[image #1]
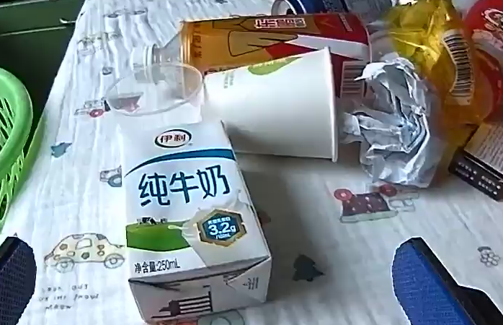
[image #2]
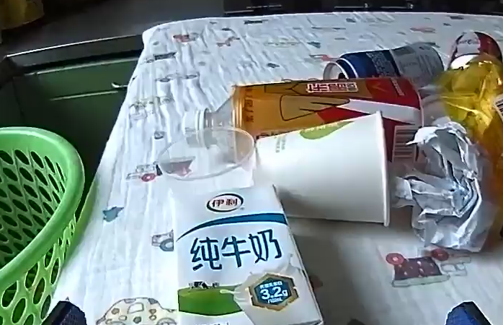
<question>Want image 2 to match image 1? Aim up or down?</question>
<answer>down</answer>
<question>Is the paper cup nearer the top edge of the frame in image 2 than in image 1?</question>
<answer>no</answer>
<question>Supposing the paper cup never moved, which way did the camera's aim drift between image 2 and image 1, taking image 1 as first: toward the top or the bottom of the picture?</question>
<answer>the top</answer>
